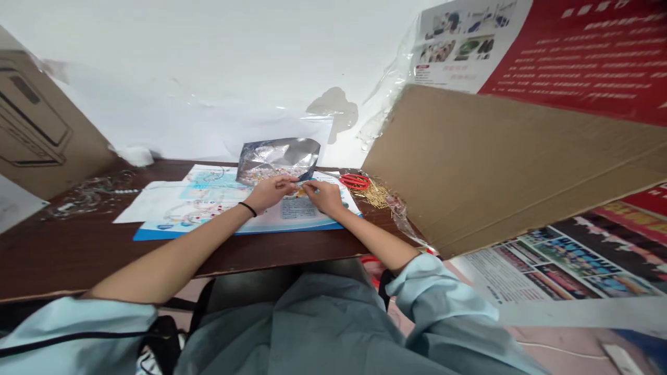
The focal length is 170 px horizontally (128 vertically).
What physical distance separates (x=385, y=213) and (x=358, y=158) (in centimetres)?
28.4

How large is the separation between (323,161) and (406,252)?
429 mm

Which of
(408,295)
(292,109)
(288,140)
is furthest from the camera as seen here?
(288,140)

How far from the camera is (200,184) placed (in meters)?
0.402

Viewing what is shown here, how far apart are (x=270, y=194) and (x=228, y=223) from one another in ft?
0.309

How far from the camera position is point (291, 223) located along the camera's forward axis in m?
0.356

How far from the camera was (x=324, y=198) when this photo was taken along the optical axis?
353 millimetres

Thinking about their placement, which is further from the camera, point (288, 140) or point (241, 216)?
point (288, 140)

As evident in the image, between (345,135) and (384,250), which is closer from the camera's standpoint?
(384,250)

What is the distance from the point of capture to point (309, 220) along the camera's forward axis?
370mm

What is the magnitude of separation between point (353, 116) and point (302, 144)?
181mm

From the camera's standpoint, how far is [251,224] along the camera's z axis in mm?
338

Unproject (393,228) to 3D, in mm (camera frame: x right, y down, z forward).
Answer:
(152, 130, 409)

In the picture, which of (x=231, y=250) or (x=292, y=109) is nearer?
(x=231, y=250)

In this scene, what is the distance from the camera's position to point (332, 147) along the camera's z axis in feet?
1.758

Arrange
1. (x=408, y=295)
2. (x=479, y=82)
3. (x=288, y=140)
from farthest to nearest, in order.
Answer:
(x=288, y=140), (x=479, y=82), (x=408, y=295)

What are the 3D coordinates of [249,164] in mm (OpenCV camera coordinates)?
(-225, -89, 460)

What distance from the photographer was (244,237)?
1.028 feet

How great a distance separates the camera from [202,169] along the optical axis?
1.471 ft

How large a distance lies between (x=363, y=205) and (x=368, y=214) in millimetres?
35

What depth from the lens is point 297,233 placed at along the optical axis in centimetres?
33.9

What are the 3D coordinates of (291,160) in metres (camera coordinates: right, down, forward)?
(-0.126, -0.117, 0.522)

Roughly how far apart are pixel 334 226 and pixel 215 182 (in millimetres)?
333
